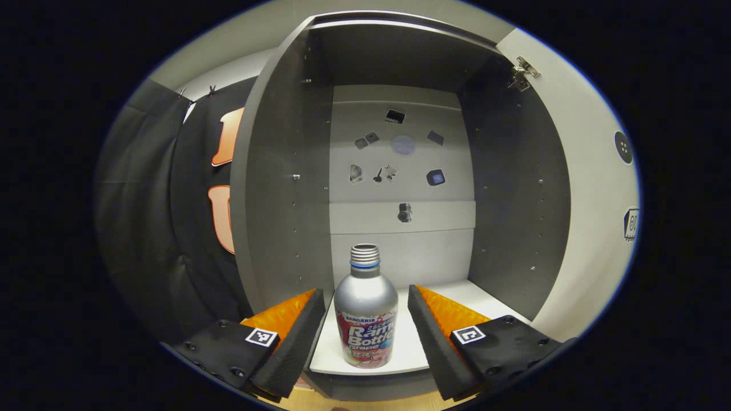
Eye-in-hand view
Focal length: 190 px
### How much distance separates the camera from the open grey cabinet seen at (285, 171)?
I'd estimate 17.3 centimetres.

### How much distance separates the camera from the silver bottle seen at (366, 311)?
I'd estimate 13.6 centimetres.

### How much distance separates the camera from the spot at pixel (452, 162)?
I'd estimate 40.7 centimetres.

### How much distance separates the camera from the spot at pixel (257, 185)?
I'd estimate 12.2 centimetres.

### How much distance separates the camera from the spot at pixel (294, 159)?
I'd estimate 19.9 centimetres.

